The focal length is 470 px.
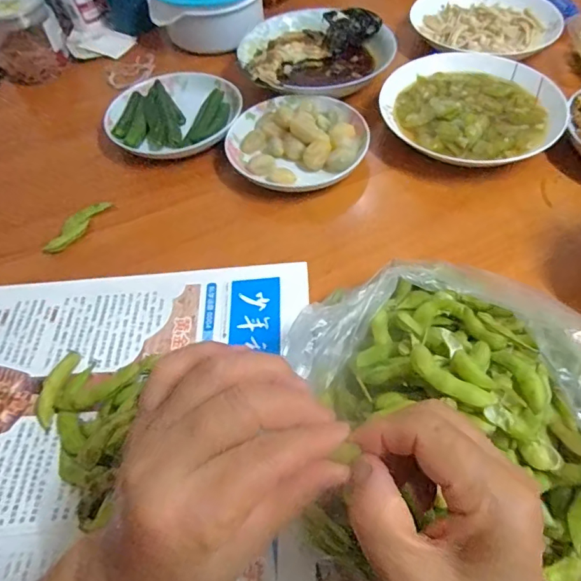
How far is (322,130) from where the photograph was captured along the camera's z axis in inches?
20.38

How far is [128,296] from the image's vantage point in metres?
0.436

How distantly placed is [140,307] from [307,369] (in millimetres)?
171

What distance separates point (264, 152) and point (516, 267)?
29.3 centimetres

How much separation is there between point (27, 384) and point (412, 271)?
31.7cm

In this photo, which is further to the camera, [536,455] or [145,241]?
[145,241]

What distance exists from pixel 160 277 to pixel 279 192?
0.151 metres

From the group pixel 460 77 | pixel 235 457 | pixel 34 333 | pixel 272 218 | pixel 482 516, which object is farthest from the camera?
pixel 460 77

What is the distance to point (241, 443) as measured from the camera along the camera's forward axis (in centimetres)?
20.1

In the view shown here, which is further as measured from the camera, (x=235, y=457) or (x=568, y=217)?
(x=568, y=217)

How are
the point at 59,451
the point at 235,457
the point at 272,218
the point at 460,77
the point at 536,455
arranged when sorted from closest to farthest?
the point at 235,457, the point at 536,455, the point at 59,451, the point at 272,218, the point at 460,77

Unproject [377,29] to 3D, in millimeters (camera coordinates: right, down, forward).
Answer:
(118, -351, 603)

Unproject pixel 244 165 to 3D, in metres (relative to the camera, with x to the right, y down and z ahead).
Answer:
(-0.047, -0.136, 0.509)

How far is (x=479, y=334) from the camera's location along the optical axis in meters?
0.319

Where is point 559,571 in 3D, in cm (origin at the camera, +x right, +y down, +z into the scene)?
(15.4, 16.0, 25.6)

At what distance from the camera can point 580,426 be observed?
0.889 feet

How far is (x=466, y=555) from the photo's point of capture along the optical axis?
0.177 meters

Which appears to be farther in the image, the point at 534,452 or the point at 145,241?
the point at 145,241

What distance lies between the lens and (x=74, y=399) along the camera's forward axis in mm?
371

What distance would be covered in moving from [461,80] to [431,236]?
0.817 ft

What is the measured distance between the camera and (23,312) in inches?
17.42

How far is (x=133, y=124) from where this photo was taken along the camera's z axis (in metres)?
0.559

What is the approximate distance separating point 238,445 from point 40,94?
65.9 cm
